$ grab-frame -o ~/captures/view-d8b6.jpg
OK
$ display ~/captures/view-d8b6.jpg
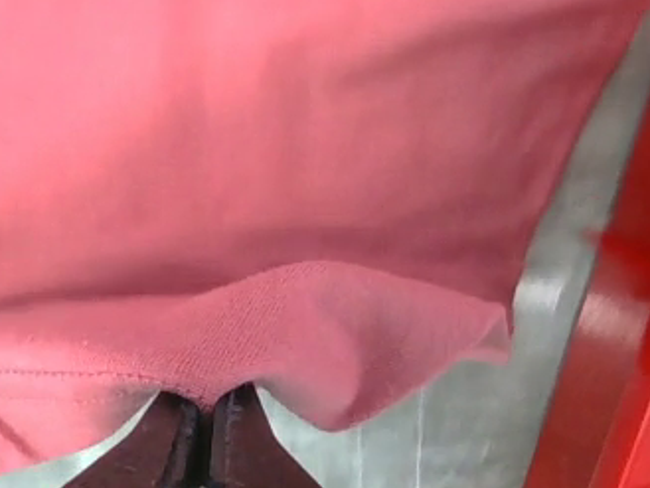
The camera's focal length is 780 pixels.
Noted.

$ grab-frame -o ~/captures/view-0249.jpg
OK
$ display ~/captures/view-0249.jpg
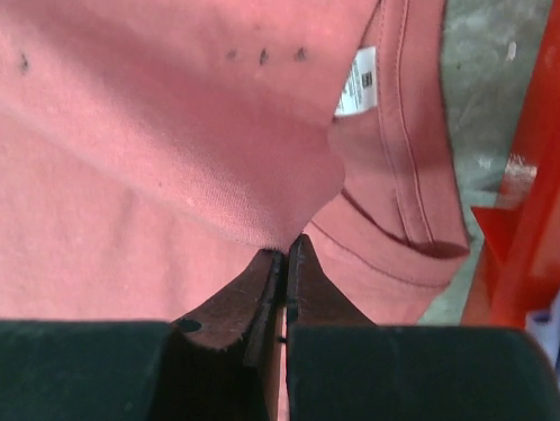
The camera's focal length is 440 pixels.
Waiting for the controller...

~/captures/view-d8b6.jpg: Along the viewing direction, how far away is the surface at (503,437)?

0.296 m

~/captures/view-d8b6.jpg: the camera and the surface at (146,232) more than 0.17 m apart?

yes

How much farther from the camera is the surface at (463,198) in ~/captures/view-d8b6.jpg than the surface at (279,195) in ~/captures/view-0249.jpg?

0.109 m

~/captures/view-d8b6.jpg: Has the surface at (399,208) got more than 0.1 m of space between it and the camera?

yes

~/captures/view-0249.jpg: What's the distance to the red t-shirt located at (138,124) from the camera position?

0.175 m

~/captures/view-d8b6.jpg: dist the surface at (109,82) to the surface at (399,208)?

0.101 m

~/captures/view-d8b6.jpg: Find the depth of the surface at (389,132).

0.251 m

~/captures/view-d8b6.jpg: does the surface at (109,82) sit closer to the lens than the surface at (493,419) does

yes

